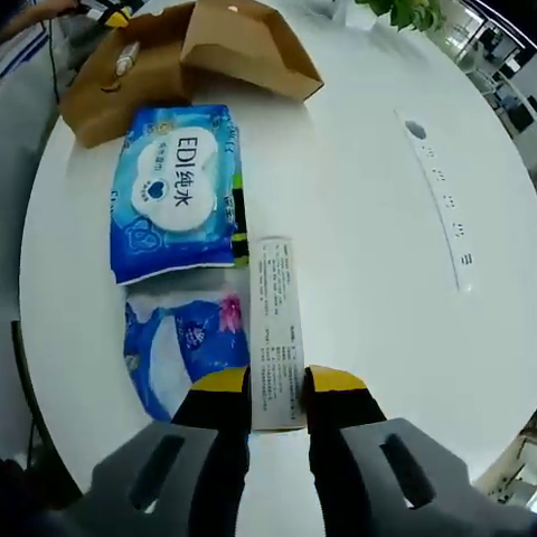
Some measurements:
- the long white printed pack at pixel (278, 323) width: 1.1 in
- closer: the long white printed pack at pixel (278, 323) or the white power strip at pixel (440, 201): the long white printed pack
- the smaller blue pouch at pixel (188, 347) depth: 5.4 in
